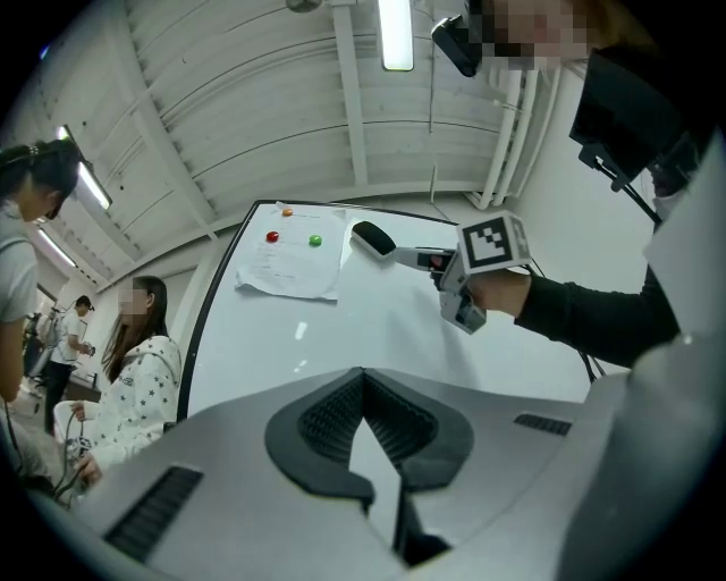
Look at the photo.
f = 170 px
depth order pixel (383,205) vs pixel (487,364) - farther = Pixel (383,205).
camera range to pixel (280,342) = 10.0 inches.
camera proximity pixel (294,244) vs pixel (379,134) = Pixel (294,244).
measured distance pixel (280,342) to pixel (383,205) = 61.6 inches.
camera depth of pixel (254,180) = 50.9 inches.
distance from pixel (379,134) to pixel (254,180) = 47.0 inches.
